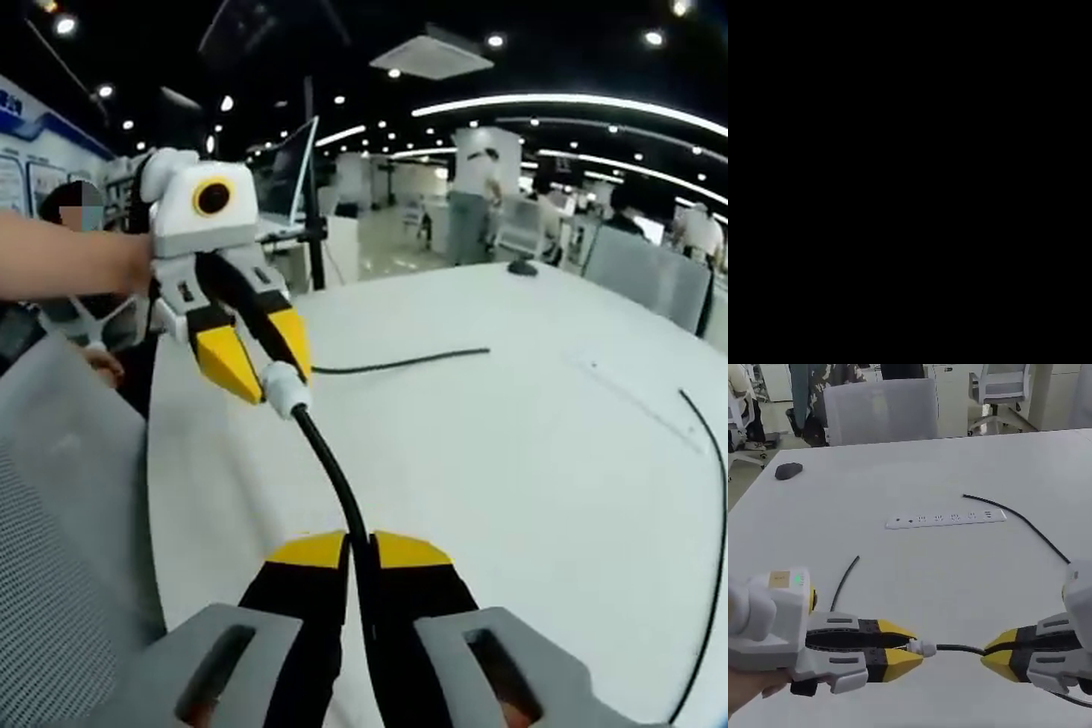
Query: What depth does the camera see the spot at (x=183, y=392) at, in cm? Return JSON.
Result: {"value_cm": 37.7}
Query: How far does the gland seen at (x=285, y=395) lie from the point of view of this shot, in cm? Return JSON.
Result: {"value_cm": 15.0}
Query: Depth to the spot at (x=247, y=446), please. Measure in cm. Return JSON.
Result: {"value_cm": 29.6}
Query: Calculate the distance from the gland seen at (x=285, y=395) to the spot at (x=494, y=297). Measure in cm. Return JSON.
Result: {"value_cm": 62.2}
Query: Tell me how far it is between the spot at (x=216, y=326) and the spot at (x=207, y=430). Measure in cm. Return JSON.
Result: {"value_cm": 19.8}
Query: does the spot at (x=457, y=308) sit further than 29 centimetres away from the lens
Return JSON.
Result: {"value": true}
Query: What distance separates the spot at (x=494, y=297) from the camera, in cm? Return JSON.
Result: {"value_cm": 65.5}
